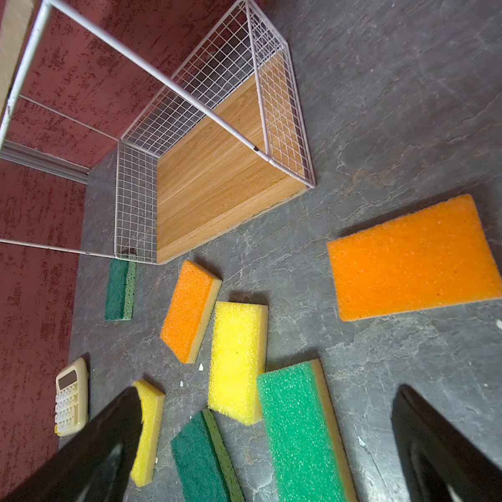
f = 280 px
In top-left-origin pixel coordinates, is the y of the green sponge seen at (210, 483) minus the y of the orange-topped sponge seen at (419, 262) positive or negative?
Positive.

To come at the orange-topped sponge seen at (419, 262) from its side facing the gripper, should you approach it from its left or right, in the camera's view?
Left.

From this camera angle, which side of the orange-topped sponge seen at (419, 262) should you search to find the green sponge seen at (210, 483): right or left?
Left.

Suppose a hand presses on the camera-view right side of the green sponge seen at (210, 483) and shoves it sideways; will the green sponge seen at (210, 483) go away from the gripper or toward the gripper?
Away from the gripper.

